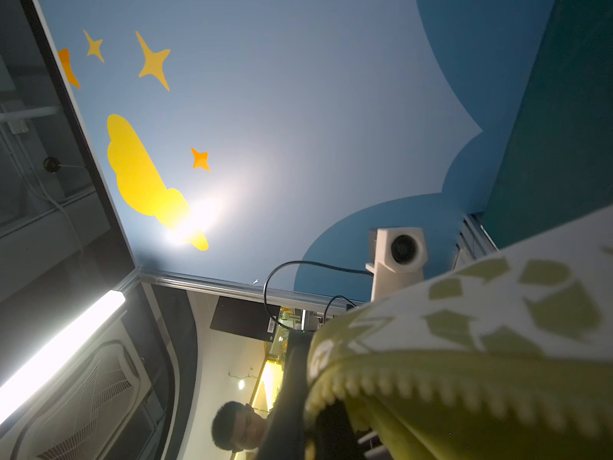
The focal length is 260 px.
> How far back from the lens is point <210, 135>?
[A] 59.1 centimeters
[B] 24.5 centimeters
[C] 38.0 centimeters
[A] 59.1 centimeters
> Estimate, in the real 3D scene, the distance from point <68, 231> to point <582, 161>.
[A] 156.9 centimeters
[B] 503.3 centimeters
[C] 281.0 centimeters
[C] 281.0 centimeters
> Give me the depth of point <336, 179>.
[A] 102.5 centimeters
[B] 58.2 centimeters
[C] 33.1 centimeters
[B] 58.2 centimeters
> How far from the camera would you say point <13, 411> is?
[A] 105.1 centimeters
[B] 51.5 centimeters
[B] 51.5 centimeters
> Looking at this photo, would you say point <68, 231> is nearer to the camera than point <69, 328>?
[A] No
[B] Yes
[A] No
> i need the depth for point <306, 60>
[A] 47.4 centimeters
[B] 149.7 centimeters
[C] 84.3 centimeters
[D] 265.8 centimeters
[A] 47.4 centimeters
